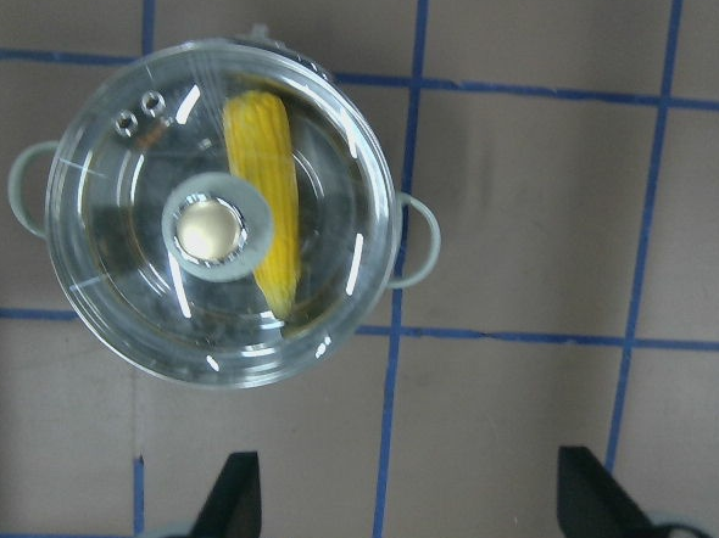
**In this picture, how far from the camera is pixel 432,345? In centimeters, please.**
Roughly 56.3 centimeters from the viewpoint.

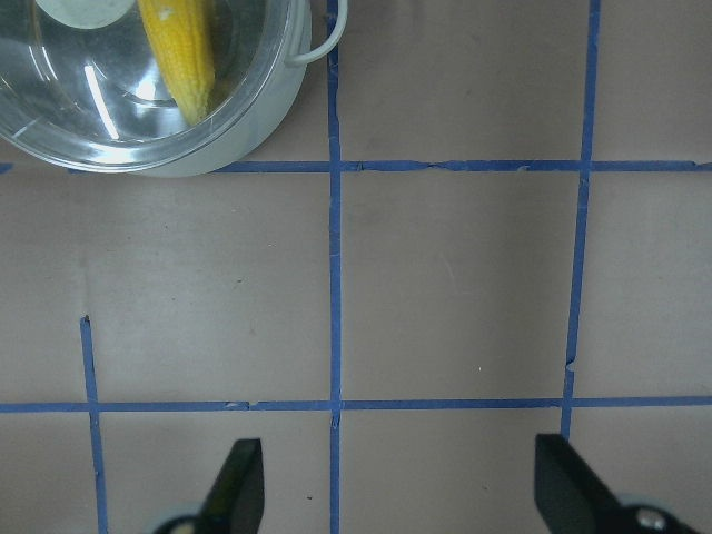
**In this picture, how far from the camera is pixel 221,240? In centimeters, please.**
Roughly 49.7 centimeters from the viewpoint.

